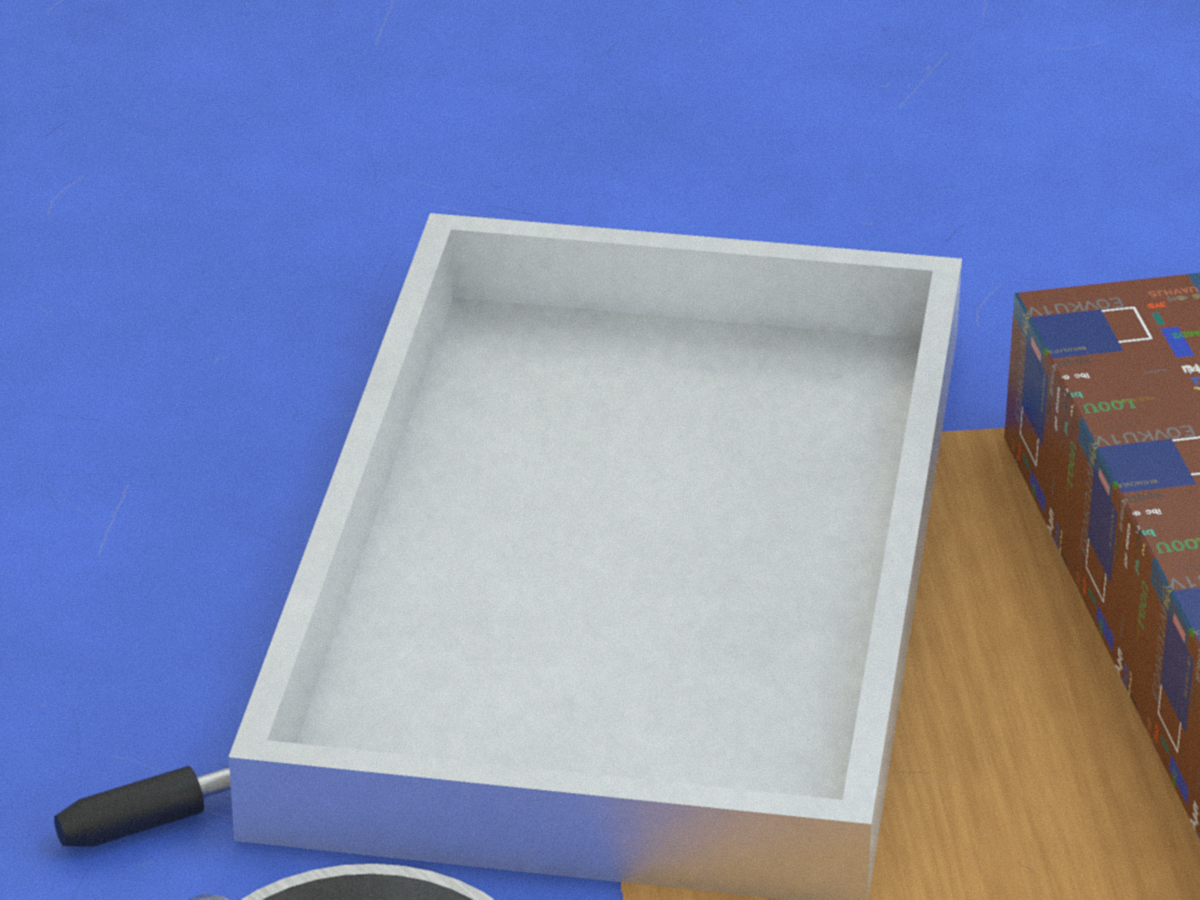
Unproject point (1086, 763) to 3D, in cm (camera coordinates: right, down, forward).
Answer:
(12.5, 8.0, 101.6)

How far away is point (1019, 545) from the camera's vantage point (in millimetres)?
1093

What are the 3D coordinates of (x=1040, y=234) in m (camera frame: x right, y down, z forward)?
(0.136, -0.067, 1.226)

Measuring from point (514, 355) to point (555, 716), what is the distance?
0.552 ft

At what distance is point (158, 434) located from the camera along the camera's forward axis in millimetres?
1138

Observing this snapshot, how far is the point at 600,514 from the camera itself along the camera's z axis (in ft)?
3.607

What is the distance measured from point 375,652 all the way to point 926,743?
14.7 cm

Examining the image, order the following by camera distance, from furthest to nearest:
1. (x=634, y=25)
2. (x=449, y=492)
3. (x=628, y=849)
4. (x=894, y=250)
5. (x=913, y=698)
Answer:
(x=634, y=25) → (x=894, y=250) → (x=449, y=492) → (x=913, y=698) → (x=628, y=849)

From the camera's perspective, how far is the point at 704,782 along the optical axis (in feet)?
3.298

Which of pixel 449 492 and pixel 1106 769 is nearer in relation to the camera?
pixel 1106 769

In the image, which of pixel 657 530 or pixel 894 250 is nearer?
pixel 657 530

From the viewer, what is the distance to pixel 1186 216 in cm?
123.5

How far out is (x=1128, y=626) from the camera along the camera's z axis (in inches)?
40.60

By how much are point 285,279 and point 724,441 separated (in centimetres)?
15.9

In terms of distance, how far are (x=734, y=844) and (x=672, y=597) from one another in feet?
0.386

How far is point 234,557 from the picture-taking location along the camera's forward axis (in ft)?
3.575

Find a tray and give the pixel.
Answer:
(615, 565)

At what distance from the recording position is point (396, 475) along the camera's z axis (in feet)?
3.656
